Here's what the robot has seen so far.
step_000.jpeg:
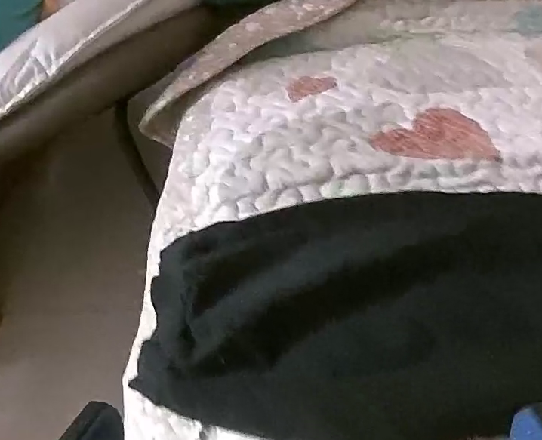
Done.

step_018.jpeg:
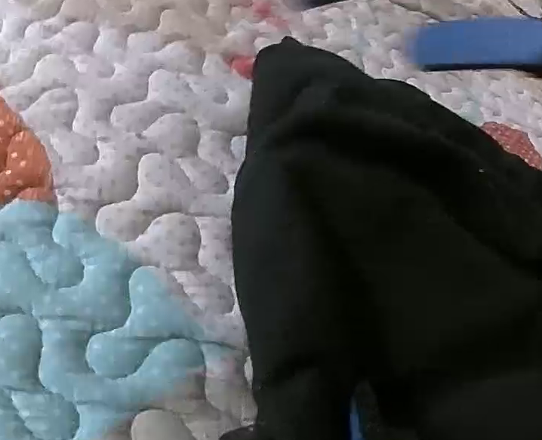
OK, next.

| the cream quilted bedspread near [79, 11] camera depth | 18.4 centimeters |
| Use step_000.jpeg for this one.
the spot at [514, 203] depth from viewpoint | 27.2 centimeters |
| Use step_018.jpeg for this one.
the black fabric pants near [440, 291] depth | 13.0 centimeters |
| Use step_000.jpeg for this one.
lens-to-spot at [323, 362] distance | 22.7 centimeters |
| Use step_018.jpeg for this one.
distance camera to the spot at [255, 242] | 12.7 centimeters |
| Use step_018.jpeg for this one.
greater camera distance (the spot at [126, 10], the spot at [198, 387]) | the spot at [126, 10] |
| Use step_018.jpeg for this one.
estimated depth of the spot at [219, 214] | 15.9 centimeters |
